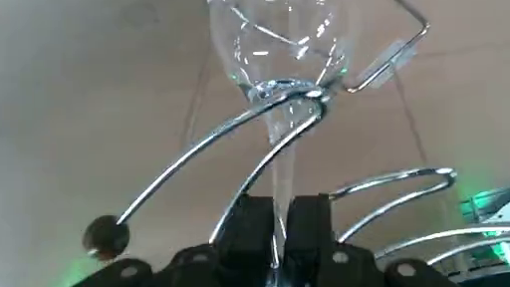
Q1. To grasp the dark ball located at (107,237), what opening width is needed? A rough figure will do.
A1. About 19 mm.

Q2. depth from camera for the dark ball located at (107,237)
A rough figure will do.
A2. About 172 mm.

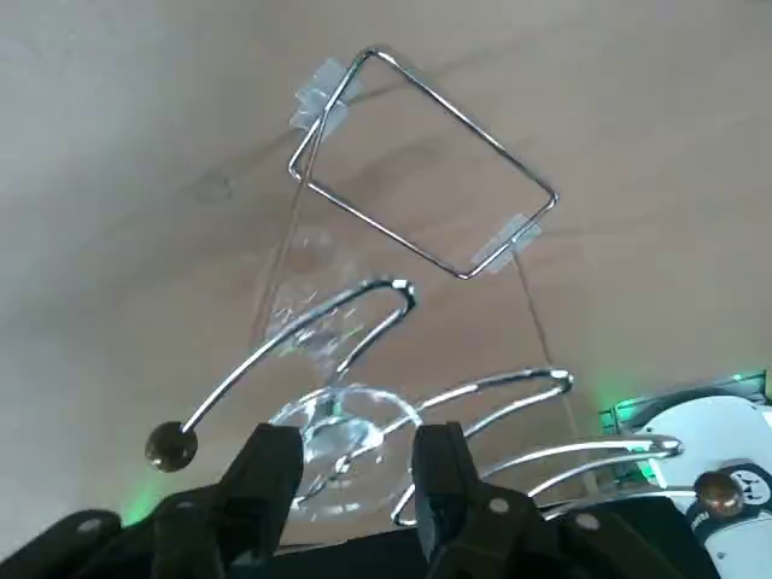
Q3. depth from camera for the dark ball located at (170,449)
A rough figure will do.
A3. About 186 mm.

